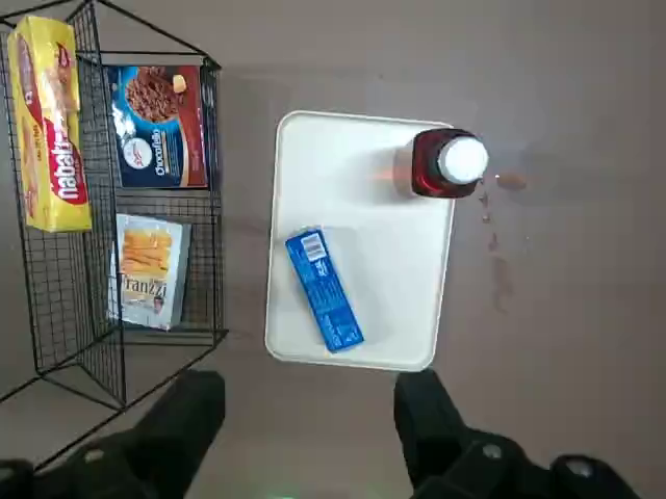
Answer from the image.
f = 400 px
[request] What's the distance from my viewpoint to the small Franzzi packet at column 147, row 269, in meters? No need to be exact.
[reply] 0.57 meters
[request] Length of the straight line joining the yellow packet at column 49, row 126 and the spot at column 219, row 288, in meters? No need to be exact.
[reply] 0.32 meters
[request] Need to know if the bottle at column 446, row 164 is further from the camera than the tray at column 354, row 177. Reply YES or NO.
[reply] NO
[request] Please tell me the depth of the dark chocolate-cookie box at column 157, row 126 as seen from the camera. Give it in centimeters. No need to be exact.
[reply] 53 centimeters
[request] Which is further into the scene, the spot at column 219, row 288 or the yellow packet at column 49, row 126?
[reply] the spot at column 219, row 288
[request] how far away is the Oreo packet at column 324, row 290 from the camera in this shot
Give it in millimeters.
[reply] 563 millimeters
